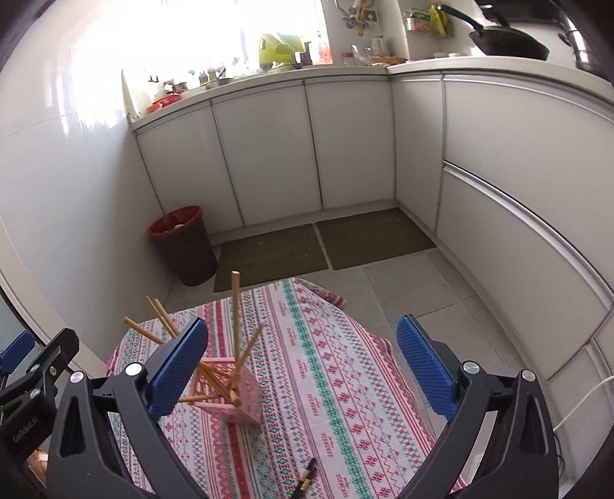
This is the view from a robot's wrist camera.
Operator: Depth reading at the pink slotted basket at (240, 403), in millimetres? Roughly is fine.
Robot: 250
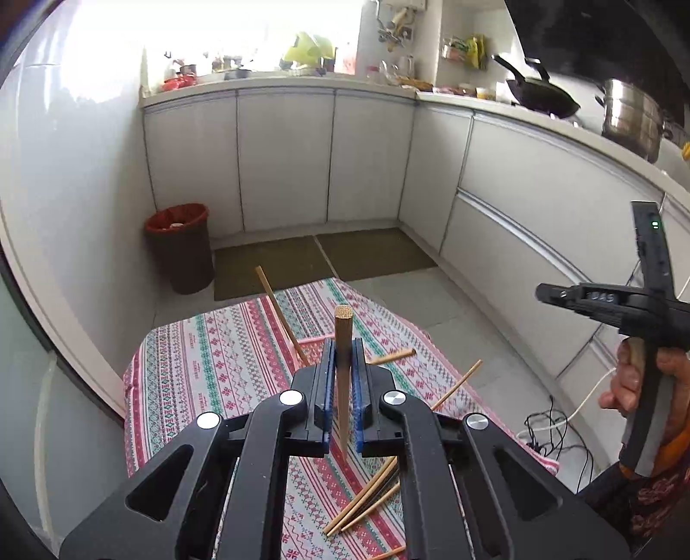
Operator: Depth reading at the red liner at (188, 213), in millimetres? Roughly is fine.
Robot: 951
